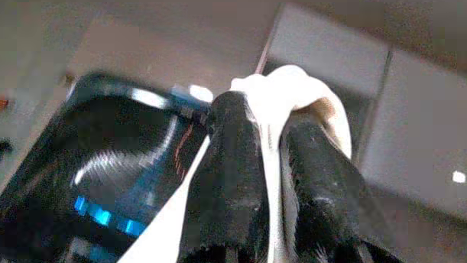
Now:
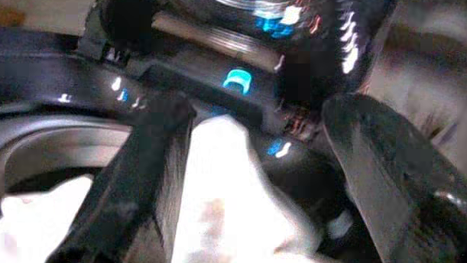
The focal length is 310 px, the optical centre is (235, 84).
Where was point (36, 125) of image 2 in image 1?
out of view
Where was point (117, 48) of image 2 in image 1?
out of view
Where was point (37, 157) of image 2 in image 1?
out of view
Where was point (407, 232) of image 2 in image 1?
on the gripper
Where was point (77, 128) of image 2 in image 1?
out of view
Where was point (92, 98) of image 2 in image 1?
out of view
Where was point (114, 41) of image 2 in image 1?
out of view
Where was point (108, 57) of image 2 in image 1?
out of view
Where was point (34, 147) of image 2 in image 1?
out of view
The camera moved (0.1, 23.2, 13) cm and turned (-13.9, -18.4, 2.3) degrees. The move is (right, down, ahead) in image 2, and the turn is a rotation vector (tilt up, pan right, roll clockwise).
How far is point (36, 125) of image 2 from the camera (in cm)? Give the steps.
Same point in image 1: out of view, so can't triangulate
Depth by eye ≈ 47.6 cm
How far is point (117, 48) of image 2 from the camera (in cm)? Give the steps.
Same point in image 1: out of view, so can't triangulate
Depth by eye ≈ 54.5 cm
